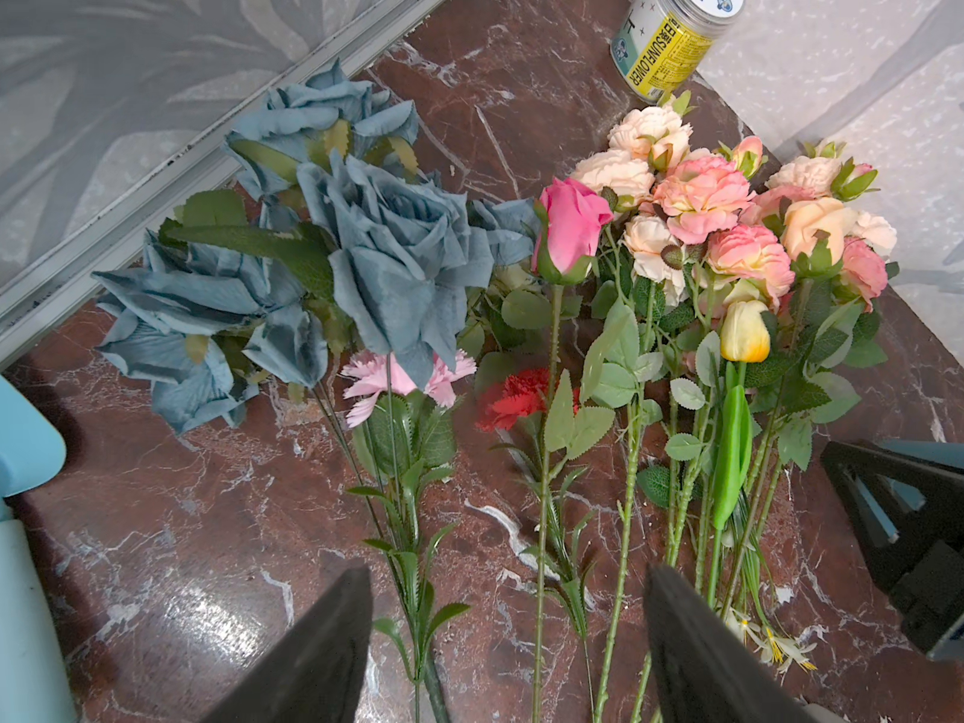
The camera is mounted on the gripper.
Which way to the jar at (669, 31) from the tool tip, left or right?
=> right
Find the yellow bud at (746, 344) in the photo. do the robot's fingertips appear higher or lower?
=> lower
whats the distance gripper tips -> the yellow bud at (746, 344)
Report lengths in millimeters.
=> 270
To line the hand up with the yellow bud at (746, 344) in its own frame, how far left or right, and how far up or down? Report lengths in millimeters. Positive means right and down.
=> (173, 36)
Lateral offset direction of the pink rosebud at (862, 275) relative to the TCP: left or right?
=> right
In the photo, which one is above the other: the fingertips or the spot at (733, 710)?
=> the fingertips
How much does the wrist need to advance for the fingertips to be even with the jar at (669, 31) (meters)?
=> 0.368
